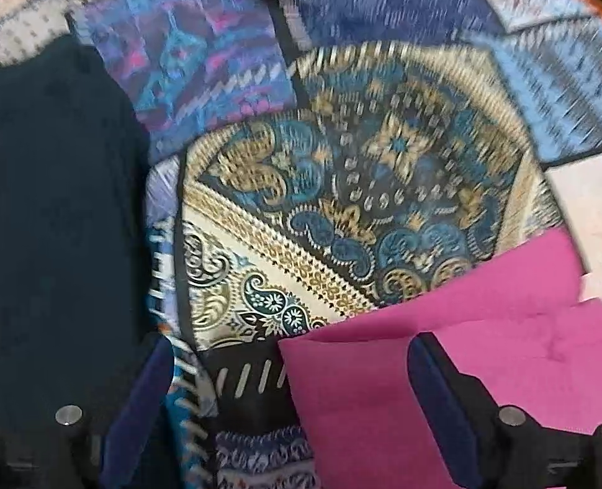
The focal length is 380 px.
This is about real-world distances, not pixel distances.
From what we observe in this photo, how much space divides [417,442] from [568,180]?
8.33 inches

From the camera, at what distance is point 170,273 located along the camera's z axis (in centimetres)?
16.9

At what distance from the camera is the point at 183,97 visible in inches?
10.14

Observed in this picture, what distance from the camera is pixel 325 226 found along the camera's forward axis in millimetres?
183

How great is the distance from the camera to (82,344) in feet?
0.486

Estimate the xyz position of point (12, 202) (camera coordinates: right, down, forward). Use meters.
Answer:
(-0.168, -0.024, 0.176)

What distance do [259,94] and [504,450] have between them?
21.6 centimetres

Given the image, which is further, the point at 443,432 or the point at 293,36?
the point at 293,36

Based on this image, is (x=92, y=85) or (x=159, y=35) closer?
(x=92, y=85)

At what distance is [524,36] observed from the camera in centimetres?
27.0

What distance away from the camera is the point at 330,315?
0.174m

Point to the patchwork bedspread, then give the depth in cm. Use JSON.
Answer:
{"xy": [351, 163], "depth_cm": 19.5}

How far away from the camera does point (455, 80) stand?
0.736 ft

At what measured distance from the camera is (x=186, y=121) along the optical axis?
0.231 metres

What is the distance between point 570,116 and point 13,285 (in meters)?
0.402

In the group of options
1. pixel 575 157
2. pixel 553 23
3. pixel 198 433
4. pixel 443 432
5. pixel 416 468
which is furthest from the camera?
pixel 553 23

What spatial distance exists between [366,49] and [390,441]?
0.738ft

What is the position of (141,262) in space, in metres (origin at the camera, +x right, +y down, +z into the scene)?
(-0.076, 0.009, 0.170)
